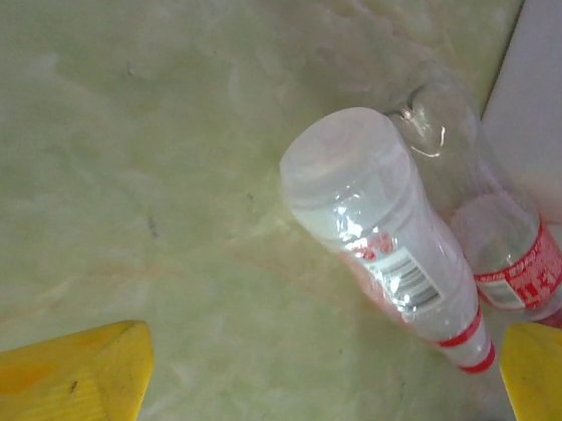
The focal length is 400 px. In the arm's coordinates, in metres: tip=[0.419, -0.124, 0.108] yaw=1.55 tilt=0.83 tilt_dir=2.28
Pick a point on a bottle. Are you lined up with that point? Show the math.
Bottle: at (351, 183)
Spot straight below the gripper: (189, 264)
Gap right in the image ~ 0.038 m
Gap up in the image ~ 0.034 m
Image right, in the arm's axes = (cos(yaw), sin(yaw)) = (cos(1.55), sin(1.55)) = (0.021, 1.000)
Image up, in the arm's axes = (-sin(yaw), cos(yaw)) = (-1.000, 0.021)
Move = gap right * image right + gap up * image up = 0.038 * (0.021, 1.000) + 0.034 * (-1.000, 0.021) = (-0.033, 0.039) m
New position = tip + move = (0.419, -0.124) + (-0.033, 0.039) = (0.386, -0.085) m
Length of the move = sqrt((-0.033)**2 + 0.039**2) = 0.051 m
Lined up (within 0.02 m)? 0.051 >= 0.02, so no
